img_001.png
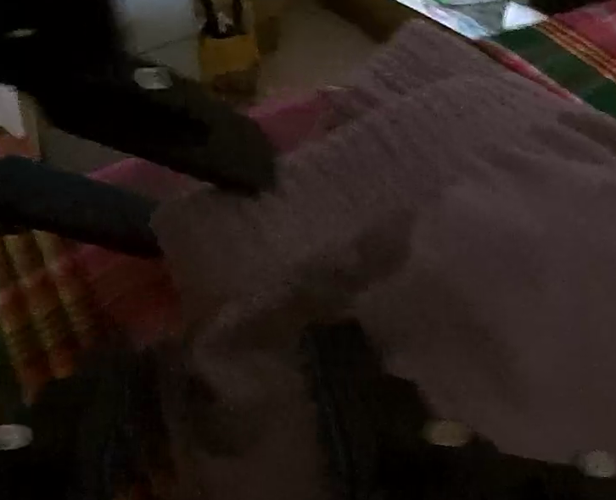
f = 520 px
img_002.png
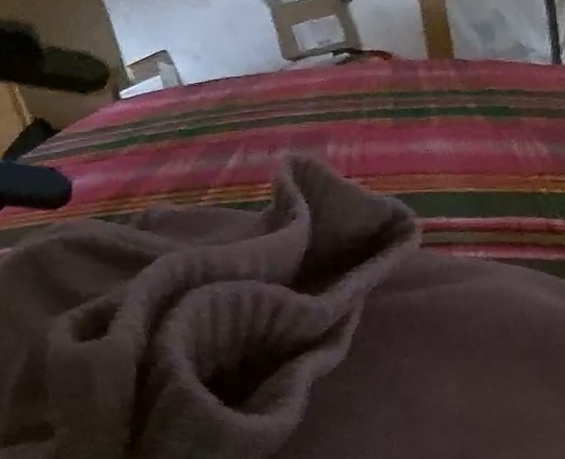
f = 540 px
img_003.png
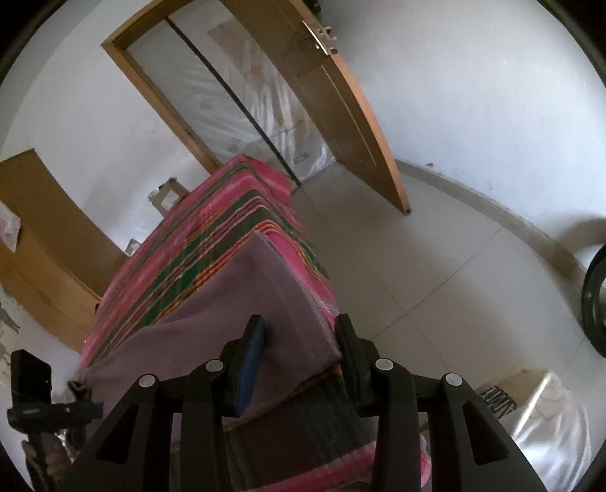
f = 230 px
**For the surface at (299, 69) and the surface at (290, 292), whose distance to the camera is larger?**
surface at (299, 69)

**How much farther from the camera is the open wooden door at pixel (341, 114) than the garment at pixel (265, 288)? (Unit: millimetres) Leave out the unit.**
832

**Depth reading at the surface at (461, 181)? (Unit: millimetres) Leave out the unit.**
876

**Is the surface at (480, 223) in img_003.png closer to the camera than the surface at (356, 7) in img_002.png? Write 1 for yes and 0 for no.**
1

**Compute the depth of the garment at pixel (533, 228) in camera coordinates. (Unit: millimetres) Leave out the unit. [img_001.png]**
115

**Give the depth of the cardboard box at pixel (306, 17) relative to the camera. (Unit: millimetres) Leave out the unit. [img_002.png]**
1427

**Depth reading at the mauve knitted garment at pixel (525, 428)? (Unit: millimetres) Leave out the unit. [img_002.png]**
141

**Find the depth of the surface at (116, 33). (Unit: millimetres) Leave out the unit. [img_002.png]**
1665

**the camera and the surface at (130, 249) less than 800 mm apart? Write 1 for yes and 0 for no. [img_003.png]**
0

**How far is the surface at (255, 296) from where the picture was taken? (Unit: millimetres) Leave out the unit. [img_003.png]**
143

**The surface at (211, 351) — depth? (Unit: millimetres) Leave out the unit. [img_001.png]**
108

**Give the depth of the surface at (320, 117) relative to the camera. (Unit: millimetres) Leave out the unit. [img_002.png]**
497

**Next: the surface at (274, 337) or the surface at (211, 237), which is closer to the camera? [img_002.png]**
surface at (274, 337)

